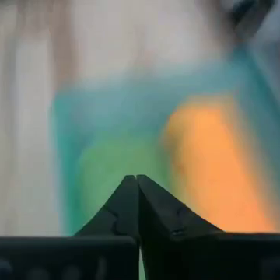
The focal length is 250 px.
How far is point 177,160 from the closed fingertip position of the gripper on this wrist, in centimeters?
14.1

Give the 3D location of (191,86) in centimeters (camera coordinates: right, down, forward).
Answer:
(5.9, -6.2, 30.5)

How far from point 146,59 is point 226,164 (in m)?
0.170

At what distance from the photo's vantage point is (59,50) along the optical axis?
32.4 centimetres

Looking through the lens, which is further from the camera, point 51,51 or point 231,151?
point 51,51

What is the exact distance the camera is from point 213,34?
340mm

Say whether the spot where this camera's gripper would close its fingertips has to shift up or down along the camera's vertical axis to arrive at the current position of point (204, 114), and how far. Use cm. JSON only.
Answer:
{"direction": "up", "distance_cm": 4.2}

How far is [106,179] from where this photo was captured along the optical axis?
25.2 cm

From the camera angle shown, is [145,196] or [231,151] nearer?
[145,196]

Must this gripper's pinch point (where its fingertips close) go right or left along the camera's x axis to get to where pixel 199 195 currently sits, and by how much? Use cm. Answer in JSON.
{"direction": "right", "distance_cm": 5.2}

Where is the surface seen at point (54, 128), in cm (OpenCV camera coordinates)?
(-9.7, -1.3, 27.5)

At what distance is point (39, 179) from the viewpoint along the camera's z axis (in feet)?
0.820

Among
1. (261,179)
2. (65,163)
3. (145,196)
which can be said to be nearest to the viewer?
(145,196)

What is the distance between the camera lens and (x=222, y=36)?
338 millimetres

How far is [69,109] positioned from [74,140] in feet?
0.134

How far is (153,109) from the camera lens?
29.0cm

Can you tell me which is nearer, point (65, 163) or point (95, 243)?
point (95, 243)

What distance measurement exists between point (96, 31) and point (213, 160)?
0.235 meters

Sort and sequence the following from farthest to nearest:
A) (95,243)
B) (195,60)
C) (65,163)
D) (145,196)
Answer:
(195,60), (65,163), (145,196), (95,243)

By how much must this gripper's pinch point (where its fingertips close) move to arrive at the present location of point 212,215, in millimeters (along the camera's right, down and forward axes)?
(60, 40, 98)

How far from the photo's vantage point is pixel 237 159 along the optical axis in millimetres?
220

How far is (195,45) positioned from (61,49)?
0.568 feet

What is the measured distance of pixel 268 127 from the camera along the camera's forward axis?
0.282 m

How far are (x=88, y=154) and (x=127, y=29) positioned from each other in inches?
7.30

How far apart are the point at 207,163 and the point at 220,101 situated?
64 mm

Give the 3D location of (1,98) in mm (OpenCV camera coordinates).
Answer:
(-168, -51, 290)

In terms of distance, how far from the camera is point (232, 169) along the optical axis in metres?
0.217
